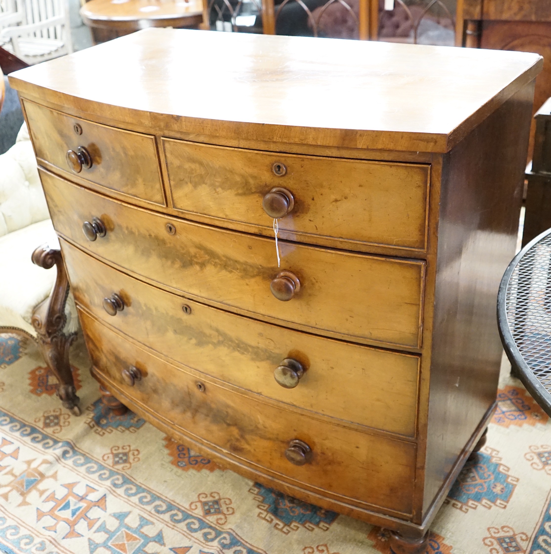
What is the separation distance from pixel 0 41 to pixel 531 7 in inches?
163

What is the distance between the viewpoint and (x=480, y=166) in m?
1.08

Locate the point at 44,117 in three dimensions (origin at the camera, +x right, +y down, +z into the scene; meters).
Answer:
(-0.54, -0.37, 1.42)

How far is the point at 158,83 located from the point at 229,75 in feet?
0.49

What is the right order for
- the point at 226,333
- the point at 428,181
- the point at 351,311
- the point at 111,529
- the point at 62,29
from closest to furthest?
the point at 428,181 < the point at 351,311 < the point at 226,333 < the point at 111,529 < the point at 62,29

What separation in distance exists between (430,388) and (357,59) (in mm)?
710

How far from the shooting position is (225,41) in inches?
62.9

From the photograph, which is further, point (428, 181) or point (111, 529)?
point (111, 529)

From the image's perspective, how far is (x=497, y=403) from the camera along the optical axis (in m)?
1.77

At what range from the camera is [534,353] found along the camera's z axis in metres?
0.90

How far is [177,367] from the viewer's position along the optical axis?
58.3 inches

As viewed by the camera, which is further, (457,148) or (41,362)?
(41,362)

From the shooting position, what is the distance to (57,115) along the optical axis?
1373 millimetres

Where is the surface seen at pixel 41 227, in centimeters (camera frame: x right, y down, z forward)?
(-79, -17, 208)

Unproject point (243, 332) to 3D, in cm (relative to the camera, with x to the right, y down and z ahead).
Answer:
(-7, 12, 128)

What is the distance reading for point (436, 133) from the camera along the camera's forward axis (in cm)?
88

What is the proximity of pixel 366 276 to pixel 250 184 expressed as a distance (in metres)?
0.26

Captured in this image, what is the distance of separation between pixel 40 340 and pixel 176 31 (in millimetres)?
989

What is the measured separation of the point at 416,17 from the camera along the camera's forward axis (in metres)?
2.60

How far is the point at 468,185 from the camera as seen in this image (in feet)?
3.43

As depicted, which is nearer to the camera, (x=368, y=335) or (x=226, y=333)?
(x=368, y=335)

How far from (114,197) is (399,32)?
5.96 ft

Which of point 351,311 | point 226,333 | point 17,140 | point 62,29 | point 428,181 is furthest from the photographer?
point 62,29
